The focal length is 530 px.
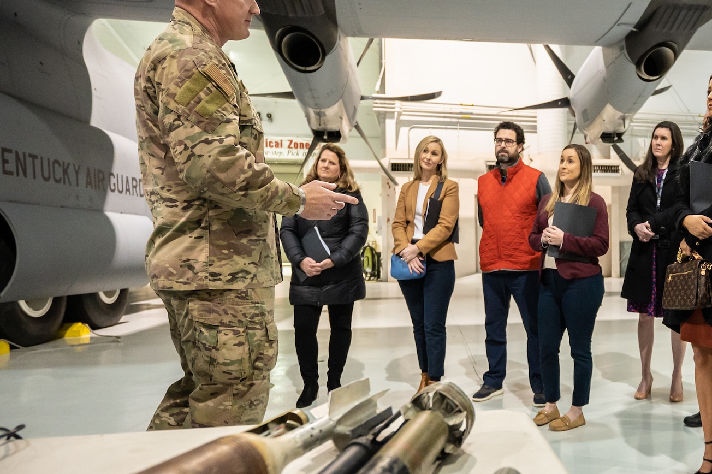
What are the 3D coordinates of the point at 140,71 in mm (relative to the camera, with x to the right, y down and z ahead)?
(-586, -452, 1557)

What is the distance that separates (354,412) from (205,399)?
0.86 metres

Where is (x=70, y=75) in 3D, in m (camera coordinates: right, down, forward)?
(-2.29, -1.29, 4.64)

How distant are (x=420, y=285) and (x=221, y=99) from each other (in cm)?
202

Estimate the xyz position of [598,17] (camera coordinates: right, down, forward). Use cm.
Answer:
(194, -174, 418)

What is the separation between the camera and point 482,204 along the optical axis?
3158mm

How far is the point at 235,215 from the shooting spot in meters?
1.55

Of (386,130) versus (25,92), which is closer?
(25,92)

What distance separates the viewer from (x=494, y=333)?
9.84 ft

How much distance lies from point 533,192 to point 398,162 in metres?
8.56

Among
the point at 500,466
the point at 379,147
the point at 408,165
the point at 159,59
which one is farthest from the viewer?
the point at 379,147

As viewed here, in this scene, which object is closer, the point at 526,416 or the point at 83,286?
the point at 526,416

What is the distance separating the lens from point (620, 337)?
181 inches

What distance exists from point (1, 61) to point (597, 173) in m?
11.0

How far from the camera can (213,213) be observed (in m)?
1.52

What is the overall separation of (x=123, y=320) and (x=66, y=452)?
6193 mm

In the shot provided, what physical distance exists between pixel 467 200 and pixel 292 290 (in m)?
9.33

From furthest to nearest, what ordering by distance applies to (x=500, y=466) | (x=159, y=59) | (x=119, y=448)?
(x=159, y=59) → (x=119, y=448) → (x=500, y=466)

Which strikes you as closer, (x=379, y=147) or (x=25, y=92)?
(x=25, y=92)

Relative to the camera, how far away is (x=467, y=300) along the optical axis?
774cm

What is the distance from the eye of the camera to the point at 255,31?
49.1ft

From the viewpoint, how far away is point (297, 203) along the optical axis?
58.9 inches

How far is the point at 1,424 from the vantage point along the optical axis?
9.31ft
